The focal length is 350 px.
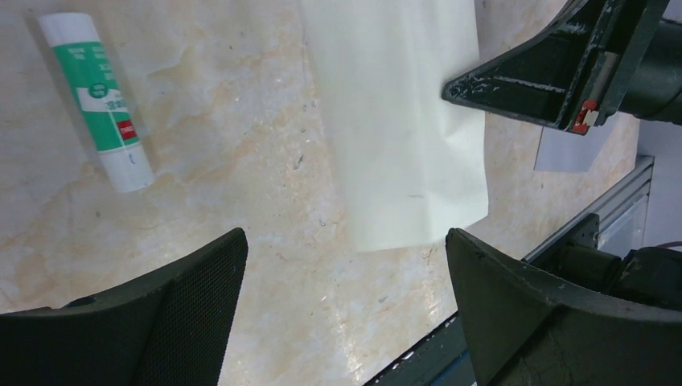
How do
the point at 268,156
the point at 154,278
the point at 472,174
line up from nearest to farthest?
1. the point at 154,278
2. the point at 268,156
3. the point at 472,174

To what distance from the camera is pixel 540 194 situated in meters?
0.434

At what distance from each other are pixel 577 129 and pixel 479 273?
6.53 inches

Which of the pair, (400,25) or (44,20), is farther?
(400,25)

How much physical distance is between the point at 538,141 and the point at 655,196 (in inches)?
16.91

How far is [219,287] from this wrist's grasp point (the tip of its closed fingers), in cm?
5.6

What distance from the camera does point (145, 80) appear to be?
183 millimetres

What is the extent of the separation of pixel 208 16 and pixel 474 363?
0.211 meters

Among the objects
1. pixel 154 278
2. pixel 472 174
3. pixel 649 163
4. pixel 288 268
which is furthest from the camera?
pixel 649 163

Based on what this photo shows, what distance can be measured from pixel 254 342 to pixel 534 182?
362 millimetres

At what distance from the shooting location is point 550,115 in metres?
0.234

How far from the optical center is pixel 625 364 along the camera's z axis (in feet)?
0.176

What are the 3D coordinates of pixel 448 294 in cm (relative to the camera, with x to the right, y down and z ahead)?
(11.0, 11.0, 37.5)

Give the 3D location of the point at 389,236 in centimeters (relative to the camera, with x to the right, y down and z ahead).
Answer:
(3.5, 3.5, 28.1)

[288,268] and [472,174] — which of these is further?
[472,174]

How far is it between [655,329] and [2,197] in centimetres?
23.6

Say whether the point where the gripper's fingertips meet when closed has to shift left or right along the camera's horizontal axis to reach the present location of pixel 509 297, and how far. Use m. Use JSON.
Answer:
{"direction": "right", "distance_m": 0.043}

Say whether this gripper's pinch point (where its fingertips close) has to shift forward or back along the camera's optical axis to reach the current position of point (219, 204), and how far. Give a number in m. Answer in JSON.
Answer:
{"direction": "forward", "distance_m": 0.070}

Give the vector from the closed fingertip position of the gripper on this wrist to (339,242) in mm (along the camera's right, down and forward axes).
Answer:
(-5, 20, 129)

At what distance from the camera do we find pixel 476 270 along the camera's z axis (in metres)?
0.114

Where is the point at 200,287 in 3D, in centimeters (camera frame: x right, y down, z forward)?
(-4.3, 2.7, 10.1)

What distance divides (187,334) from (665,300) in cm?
46.9

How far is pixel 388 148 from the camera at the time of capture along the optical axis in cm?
25.4

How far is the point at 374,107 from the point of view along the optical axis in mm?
247

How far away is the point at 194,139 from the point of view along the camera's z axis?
0.202 m

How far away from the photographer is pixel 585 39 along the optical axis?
21.7cm

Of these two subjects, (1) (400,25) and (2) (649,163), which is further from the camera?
(2) (649,163)
